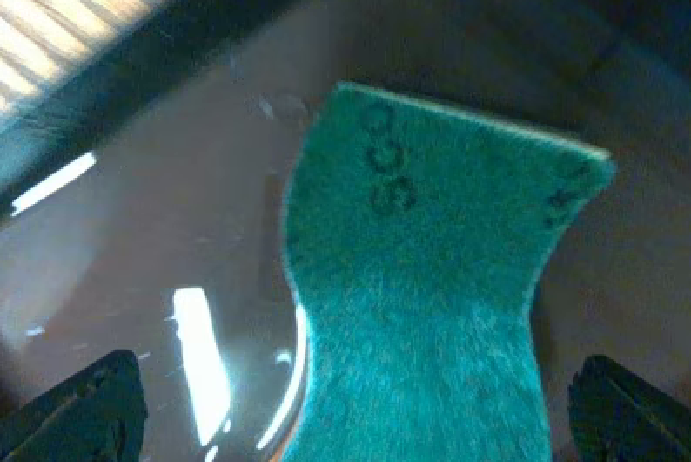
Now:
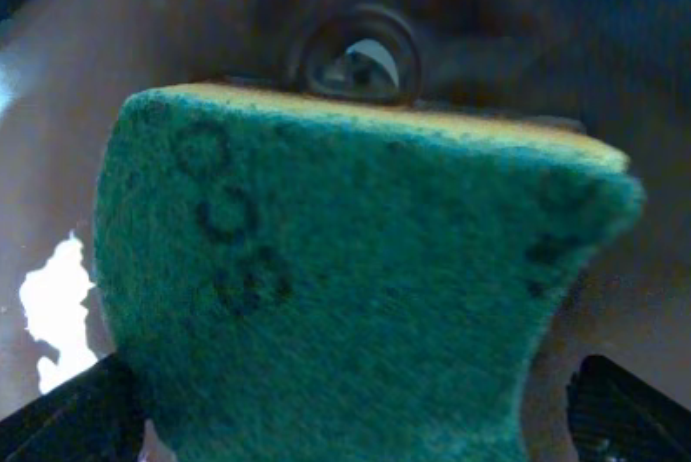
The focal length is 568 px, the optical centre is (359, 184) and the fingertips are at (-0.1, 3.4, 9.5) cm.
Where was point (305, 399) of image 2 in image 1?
[412, 271]
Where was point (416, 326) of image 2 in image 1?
[480, 235]
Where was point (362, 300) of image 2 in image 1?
[454, 214]
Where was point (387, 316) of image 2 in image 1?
[465, 226]
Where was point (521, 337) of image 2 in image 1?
[537, 251]
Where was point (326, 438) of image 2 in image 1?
[419, 298]
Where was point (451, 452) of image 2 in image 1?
[488, 324]
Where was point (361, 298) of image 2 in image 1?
[453, 213]
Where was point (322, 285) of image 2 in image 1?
[432, 202]
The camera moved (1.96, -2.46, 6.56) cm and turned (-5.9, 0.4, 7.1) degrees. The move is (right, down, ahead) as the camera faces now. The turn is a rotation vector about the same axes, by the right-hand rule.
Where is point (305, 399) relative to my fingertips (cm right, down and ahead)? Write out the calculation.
Match in image 1: (412, 271)
Lens distortion: small
Corrected for the turn = (412, 271) rotated by (5.9, -0.4, -7.1) degrees = (414, 205)
Shift in y = 205 − 399 = -194 px
Pixels from centre = 205 − 184 = 21 px
Depth = (focal length × move down − pixels from centre × move ahead) ÷ shift = (568 × (-2.46) − 21 × 6.56) ÷ (-194) = (-1397.28 − 137.76) ÷ (-194) = -1535.04 ÷ (-194) = 7.9 cm
Right of the camera = (x − centre x) × depth ÷ focal length = (305 − 359) × 7.9 ÷ 568 = -0.8 cm
Down from the camera = (y − centre y) × depth ÷ focal length = (399 − 184) × 7.9 ÷ 568 = 3.0 cm
Offset = (right, down, depth) − fingertips = (-0.8, 3.0, 7.9) − (-0.1, 3.4, 9.5) = (-0.7, -0.4, -1.6) cm
Would the fingertips close on that exact spot? maybe
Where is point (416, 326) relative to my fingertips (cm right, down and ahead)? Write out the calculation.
Match in image 1: (480, 235)
Lens distortion: small
Corrected for the turn = (480, 235) rotated by (5.9, -0.4, -7.1) degrees = (477, 161)
Shift in y = 161 − 326 = -165 px
Pixels from centre = 161 − 184 = -23 px
Depth = (focal length × move down − pixels from centre × move ahead) ÷ shift = (568 × (-2.46) − (-23) × 6.56) ÷ (-165) = (-1397.28 − (-150.88)) ÷ (-165) = -1246.4 ÷ (-165) = 7.6 cm
Right of the camera = (x − centre x) × depth ÷ focal length = (416 − 359) × 7.6 ÷ 568 = 0.8 cm
Down from the camera = (y − centre y) × depth ÷ focal length = (326 − 184) × 7.6 ÷ 568 = 1.9 cm
Offset = (right, down, depth) − fingertips = (0.8, 1.9, 7.6) − (-0.1, 3.4, 9.5) = (0.9, -1.5, -1.9) cm
Would the fingertips close on that exact spot? no
